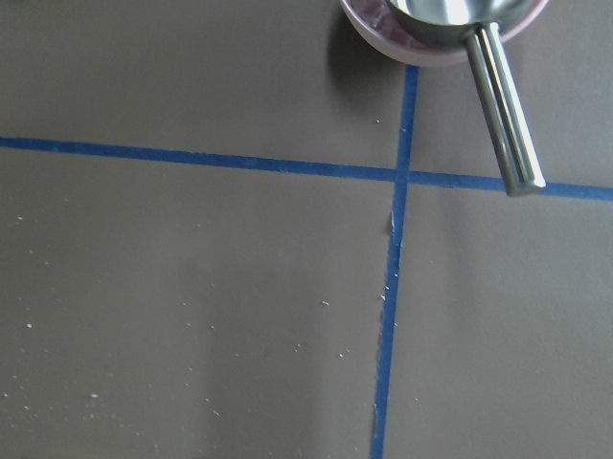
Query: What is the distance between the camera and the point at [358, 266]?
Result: Roughly 35.1 cm.
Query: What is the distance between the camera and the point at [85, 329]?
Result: Roughly 37.6 cm.
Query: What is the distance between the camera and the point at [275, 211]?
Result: Roughly 36.1 cm.
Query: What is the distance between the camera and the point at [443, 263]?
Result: Roughly 34.4 cm.
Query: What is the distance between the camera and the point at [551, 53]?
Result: Roughly 34.1 cm.
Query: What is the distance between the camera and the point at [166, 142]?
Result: Roughly 37.5 cm.
